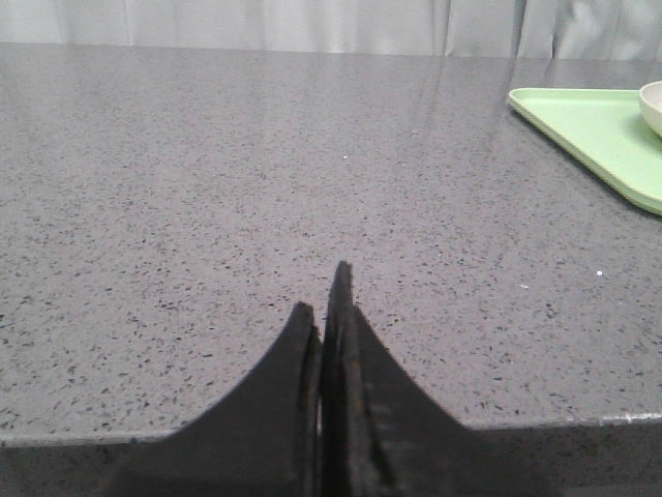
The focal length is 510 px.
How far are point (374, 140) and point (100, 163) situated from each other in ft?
0.679

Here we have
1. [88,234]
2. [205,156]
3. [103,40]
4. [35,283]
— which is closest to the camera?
[35,283]

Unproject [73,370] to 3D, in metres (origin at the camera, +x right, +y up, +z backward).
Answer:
(-0.095, -0.053, -0.189)

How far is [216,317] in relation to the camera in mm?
217

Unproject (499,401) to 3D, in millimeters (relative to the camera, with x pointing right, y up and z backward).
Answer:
(60, -63, -183)

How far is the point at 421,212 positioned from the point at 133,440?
0.657ft

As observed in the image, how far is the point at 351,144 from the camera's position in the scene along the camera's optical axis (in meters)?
0.407

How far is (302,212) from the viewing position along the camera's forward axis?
30.2 cm

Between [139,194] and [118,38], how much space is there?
1.584 feet

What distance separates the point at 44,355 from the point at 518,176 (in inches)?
12.02

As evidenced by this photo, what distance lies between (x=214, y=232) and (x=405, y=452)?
0.754 feet

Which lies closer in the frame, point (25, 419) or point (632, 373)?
point (25, 419)

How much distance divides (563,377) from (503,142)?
26.6cm

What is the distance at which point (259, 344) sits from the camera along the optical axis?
20.4cm

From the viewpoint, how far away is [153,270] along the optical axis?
0.245m

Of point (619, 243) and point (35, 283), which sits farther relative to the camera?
point (619, 243)

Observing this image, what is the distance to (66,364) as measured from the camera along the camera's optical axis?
191mm

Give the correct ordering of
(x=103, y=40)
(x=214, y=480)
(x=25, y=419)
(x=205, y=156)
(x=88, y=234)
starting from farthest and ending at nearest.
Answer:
(x=103, y=40)
(x=205, y=156)
(x=88, y=234)
(x=25, y=419)
(x=214, y=480)

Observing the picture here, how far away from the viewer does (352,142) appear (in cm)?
41.0

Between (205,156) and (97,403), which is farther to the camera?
(205,156)

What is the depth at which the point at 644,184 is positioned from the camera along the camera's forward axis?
1.154 ft

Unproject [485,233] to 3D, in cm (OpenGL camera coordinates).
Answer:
(8.7, -0.5, -28.9)

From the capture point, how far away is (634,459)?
0.601 ft
